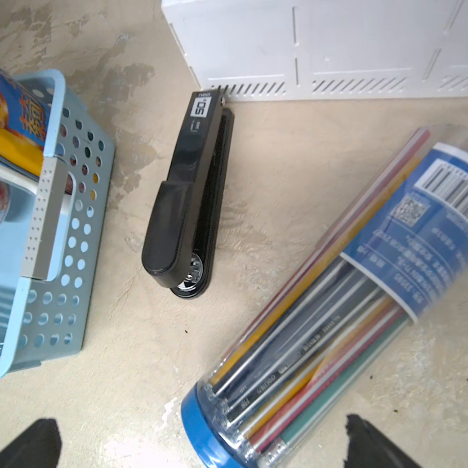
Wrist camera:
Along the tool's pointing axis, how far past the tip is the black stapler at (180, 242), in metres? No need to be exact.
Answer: 0.12 m
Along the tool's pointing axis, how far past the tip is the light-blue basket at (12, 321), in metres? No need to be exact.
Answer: 0.10 m
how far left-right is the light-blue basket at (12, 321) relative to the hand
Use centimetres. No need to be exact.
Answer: left: 13 cm
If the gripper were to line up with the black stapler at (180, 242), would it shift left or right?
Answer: left
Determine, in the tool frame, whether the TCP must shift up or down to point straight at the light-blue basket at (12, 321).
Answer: down
